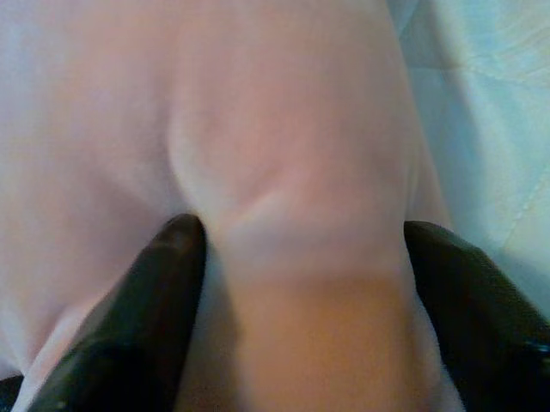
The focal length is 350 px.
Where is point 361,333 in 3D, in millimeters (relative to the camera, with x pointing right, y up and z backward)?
(19, -28, -75)

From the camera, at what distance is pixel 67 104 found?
0.092m

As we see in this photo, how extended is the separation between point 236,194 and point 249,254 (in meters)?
0.015

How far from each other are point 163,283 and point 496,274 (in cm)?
6.7

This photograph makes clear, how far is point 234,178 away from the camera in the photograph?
0.084 meters

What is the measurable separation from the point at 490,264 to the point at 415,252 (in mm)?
16

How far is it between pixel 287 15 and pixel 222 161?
3.8cm

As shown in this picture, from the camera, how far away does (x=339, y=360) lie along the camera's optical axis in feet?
0.241

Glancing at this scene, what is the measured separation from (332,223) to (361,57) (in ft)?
0.139

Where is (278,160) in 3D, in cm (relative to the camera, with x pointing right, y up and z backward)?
(0.1, 1.0, -8.0)

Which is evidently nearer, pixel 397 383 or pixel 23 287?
pixel 397 383

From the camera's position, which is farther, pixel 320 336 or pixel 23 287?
pixel 23 287

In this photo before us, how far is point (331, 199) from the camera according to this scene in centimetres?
7.7

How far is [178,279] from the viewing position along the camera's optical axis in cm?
7.4

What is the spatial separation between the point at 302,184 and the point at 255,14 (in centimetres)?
4.2

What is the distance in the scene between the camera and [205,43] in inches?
3.32

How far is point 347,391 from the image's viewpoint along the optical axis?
2.79 inches

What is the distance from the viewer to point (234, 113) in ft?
0.273

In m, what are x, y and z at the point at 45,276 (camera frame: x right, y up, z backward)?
(-0.065, -0.020, -0.098)

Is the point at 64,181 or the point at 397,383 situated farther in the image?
the point at 64,181

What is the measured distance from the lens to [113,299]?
0.216 feet
